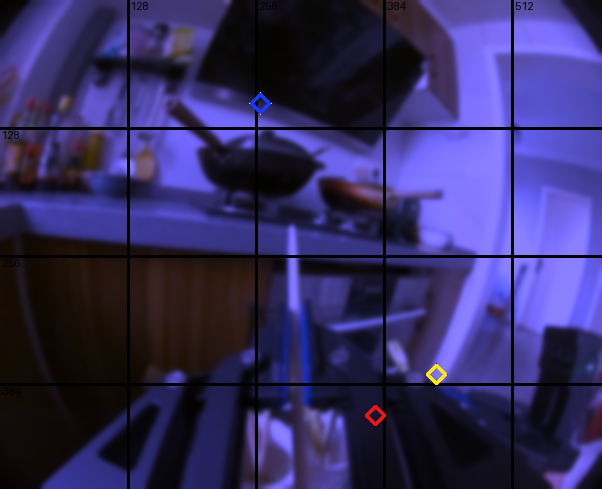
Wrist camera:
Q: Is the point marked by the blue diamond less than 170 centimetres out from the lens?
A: yep
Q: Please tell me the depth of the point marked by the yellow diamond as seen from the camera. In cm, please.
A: 102.1
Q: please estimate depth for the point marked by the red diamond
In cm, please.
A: 5.2
